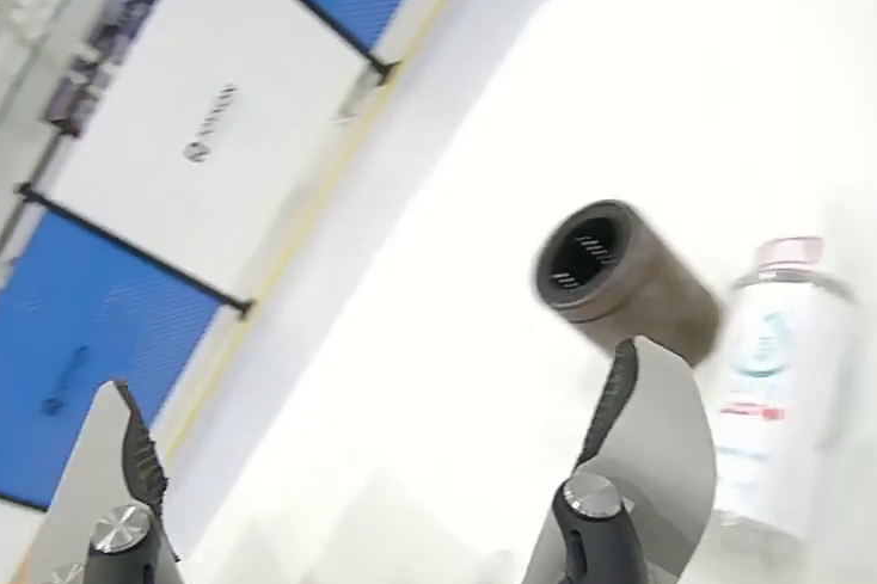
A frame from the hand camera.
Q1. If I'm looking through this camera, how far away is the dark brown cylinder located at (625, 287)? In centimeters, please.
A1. 21.8 cm.

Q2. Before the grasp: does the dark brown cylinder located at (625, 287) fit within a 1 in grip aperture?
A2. No.

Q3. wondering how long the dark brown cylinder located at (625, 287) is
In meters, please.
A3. 0.086 m.

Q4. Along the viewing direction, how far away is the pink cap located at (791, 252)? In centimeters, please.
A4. 19.7 cm.

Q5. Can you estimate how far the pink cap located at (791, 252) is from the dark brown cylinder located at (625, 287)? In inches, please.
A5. 2.3 in.

